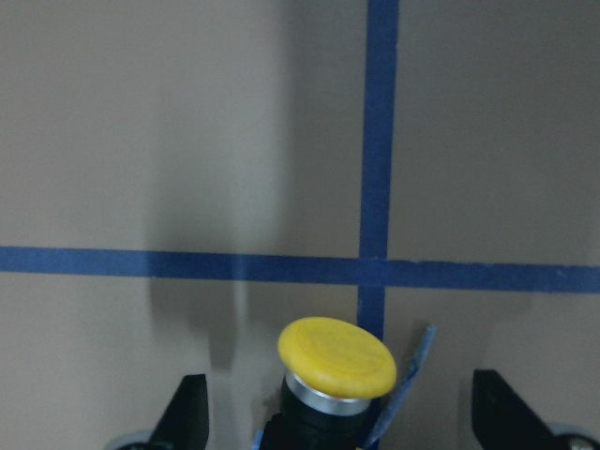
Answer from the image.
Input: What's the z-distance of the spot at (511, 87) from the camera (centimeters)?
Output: 14.6
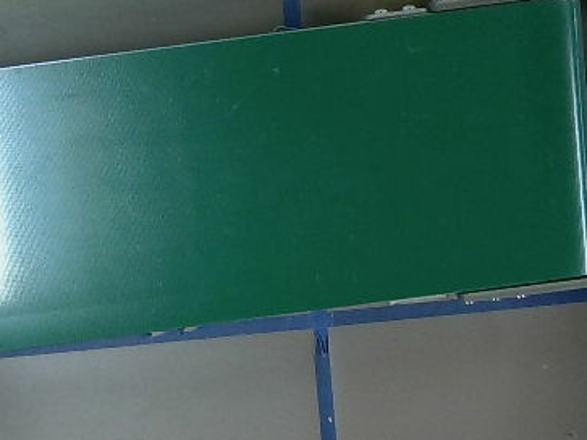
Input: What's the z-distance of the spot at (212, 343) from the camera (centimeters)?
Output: 48.8
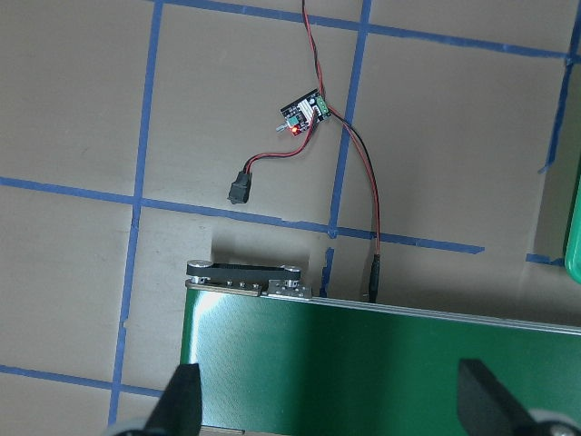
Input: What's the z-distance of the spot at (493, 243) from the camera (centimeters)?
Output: 50.8
